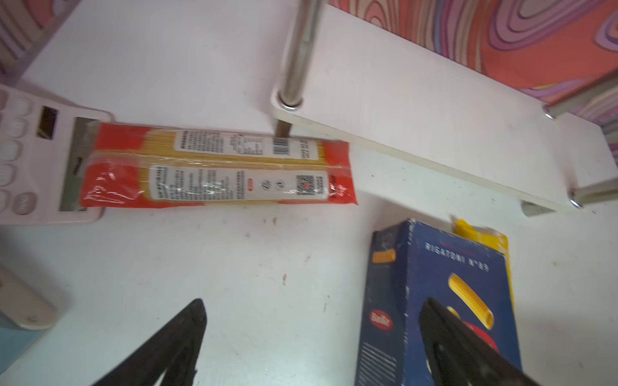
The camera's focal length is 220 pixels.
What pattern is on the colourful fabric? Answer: Wavy, swirling bands
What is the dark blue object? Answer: It is a box of rigatoni pasta.
Planning a pinch grasp: is the red-ended bag at 217,167 narrower than the 5.6 centimetres finger gap? Format: JSON Answer: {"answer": false}
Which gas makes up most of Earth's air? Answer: Nitrogen makes up most of Earth's air.
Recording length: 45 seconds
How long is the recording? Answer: The recording is 45 seconds long.
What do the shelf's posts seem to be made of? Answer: They seem to be made of shiny metal.
